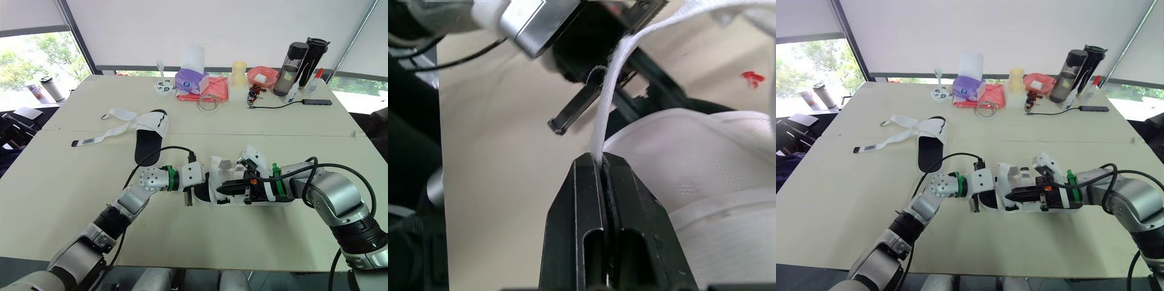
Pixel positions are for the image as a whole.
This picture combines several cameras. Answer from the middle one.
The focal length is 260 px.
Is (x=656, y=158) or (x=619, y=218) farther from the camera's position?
(x=656, y=158)

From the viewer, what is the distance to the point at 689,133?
10.8cm

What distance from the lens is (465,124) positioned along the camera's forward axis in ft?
0.80

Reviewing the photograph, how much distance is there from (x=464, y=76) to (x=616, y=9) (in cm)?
21.1

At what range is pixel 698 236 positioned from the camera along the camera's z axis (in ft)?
0.26

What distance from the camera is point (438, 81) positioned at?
0.941ft

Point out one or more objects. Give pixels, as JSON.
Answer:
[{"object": "strap", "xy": [607, 90]}]

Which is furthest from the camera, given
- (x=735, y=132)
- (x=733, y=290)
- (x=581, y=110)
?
(x=581, y=110)

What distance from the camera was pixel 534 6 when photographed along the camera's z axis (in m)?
0.09

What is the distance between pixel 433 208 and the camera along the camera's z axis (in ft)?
1.18

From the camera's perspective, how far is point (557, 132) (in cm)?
17.4

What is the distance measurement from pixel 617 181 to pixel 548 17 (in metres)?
0.06

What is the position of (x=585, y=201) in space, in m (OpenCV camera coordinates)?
(0.001, 0.014, 0.066)

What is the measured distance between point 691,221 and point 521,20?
0.287 ft

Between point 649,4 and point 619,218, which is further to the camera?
point 649,4

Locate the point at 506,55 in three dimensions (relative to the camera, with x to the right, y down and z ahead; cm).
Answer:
(-7.9, -9.3, 26.4)

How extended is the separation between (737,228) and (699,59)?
138 millimetres

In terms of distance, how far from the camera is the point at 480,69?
270 millimetres
